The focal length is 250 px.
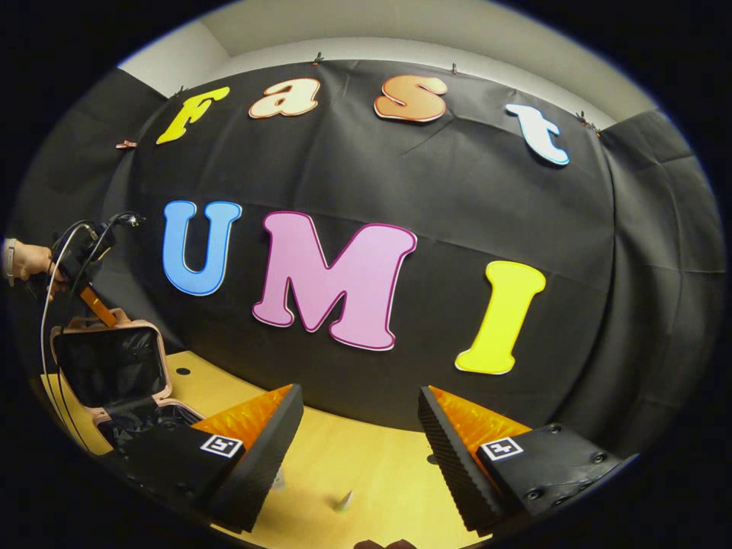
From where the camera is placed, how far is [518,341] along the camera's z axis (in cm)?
47.2

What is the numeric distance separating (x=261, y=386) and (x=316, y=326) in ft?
1.184

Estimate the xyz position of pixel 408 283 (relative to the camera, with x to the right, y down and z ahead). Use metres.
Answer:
(0.090, 0.021, 0.513)

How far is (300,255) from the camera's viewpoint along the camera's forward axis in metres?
0.550

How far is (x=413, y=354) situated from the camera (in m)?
0.524

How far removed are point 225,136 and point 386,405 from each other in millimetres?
1034

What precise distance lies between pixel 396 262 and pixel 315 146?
39.2 cm

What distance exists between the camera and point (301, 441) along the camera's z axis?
46.8 cm

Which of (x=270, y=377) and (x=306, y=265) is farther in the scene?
(x=270, y=377)

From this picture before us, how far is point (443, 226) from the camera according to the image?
493 millimetres

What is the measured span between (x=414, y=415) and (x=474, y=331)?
1.016ft

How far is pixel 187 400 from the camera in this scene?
481 mm

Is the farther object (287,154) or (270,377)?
(270,377)

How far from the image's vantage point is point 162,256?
24.43 inches

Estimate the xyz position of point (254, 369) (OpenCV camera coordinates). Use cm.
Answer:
(-34.1, 32.7, 63.8)

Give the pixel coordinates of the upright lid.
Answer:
(110,364)

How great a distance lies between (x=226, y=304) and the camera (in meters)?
0.606
